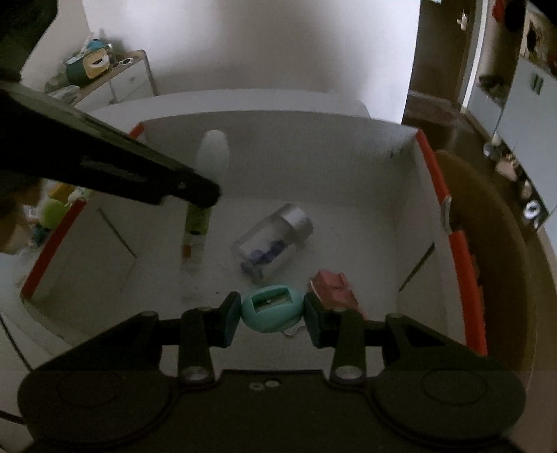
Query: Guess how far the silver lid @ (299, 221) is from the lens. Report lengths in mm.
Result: That's 226 mm.
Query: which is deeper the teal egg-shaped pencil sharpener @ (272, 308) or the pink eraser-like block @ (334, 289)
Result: I think the pink eraser-like block.
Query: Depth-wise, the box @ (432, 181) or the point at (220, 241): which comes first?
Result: The box @ (432, 181) sits closer.
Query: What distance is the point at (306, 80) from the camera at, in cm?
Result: Close to 100.7 cm.
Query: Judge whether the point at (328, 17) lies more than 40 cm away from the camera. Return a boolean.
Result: True
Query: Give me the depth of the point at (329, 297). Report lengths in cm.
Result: I'd say 19.1 cm.
